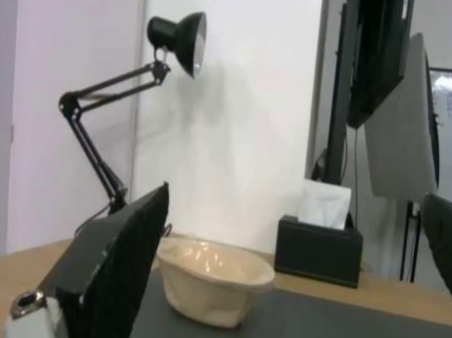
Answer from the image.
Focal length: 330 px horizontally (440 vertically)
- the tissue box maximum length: 19.8 centimetres
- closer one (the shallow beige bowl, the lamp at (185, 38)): The shallow beige bowl
